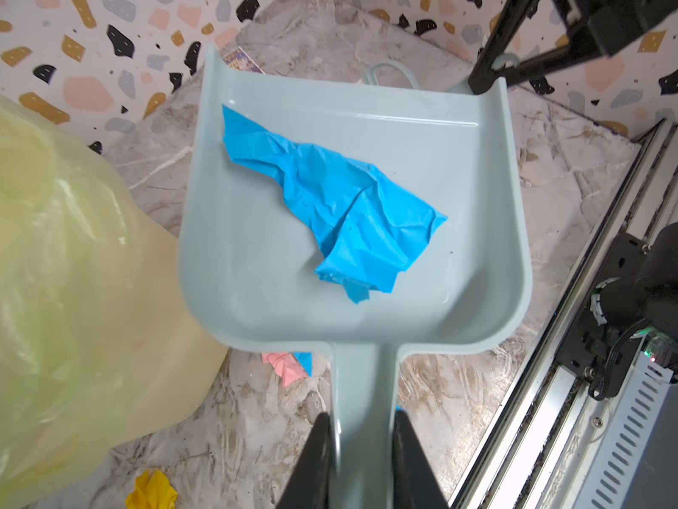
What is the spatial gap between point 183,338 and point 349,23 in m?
0.59

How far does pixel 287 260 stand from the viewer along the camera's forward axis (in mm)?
120

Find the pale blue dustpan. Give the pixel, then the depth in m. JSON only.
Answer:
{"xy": [265, 246], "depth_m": 0.121}

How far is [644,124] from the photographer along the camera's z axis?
0.44 meters

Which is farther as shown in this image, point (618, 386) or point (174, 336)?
point (618, 386)

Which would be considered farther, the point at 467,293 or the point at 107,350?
the point at 107,350

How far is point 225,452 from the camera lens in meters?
0.34

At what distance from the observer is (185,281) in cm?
9.2

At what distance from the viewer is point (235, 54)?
0.55m

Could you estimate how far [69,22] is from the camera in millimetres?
445

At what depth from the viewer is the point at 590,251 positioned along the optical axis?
0.37 metres

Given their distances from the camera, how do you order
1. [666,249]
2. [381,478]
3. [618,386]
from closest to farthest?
[381,478], [666,249], [618,386]

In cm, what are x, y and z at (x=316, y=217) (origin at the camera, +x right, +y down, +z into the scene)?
(-0.9, -1.4, 11.8)

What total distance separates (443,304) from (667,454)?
40.4 cm

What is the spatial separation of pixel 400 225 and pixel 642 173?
1.696 ft

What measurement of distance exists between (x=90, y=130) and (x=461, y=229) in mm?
645

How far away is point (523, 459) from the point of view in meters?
0.30

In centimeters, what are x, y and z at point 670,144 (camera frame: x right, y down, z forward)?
(50.0, -15.6, 40.4)
